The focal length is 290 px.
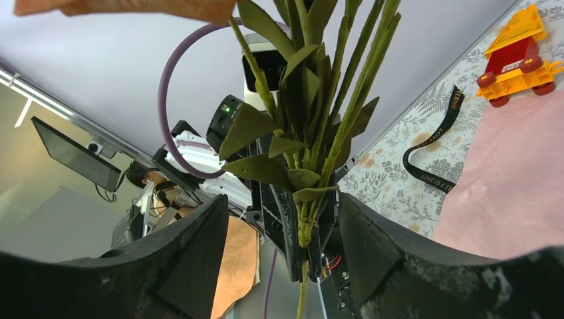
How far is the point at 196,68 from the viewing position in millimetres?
726

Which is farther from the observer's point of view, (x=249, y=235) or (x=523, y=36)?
(x=249, y=235)

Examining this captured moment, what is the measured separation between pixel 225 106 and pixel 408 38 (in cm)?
63.7

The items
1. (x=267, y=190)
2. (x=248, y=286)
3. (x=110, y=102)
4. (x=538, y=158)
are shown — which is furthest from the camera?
(x=248, y=286)

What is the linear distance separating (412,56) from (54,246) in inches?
61.53

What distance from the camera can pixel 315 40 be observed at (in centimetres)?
8.8

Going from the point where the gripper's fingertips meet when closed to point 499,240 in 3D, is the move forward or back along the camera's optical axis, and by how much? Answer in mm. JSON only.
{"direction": "forward", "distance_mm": 239}

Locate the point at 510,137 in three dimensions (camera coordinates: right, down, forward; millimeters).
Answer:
(366, -41, 461)

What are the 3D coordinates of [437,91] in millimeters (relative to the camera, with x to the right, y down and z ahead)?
(364, -170, 680)

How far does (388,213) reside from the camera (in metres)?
0.58

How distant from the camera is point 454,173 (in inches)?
20.13

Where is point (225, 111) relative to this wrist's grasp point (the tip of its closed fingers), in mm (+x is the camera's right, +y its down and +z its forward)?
(-61, -73, 154)

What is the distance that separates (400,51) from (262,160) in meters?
0.76

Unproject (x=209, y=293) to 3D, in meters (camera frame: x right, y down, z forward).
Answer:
(-0.029, 0.050, 0.109)

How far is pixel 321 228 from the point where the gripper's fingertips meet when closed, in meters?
0.09

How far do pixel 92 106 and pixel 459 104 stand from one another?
886 millimetres

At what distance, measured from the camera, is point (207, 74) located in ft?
2.41

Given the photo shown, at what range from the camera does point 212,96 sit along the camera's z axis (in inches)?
30.09

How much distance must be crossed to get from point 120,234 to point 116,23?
1.909 feet

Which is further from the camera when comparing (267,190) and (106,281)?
(267,190)

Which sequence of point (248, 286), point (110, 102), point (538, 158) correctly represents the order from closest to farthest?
point (538, 158) → point (110, 102) → point (248, 286)

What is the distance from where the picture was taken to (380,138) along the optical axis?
2.573 feet

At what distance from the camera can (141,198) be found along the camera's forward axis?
865mm

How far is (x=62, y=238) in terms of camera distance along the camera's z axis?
125.9 centimetres

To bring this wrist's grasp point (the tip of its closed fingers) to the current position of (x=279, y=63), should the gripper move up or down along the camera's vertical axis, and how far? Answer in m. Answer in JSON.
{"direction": "up", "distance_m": 0.095}

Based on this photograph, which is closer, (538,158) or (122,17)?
(538,158)

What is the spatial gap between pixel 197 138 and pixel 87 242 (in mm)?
1163
